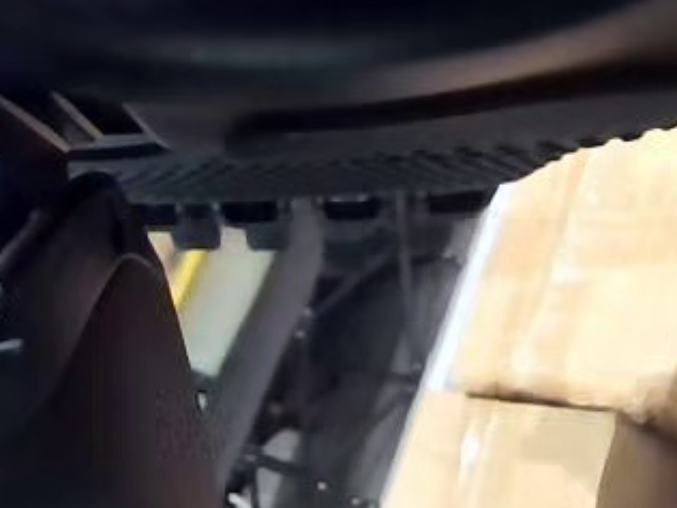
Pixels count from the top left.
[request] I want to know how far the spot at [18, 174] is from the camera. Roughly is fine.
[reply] around 2 in
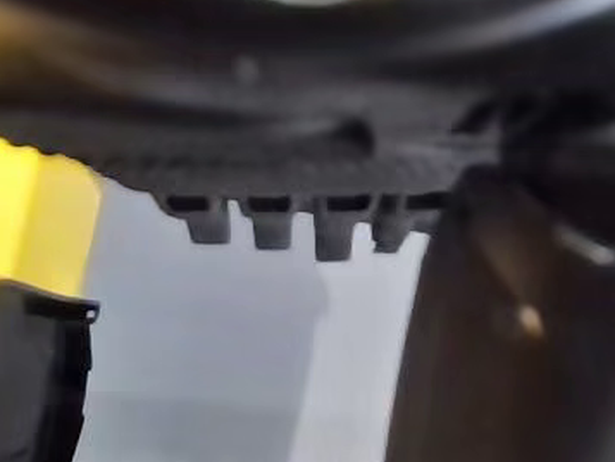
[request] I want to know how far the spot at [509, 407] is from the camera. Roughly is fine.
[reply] around 2 in
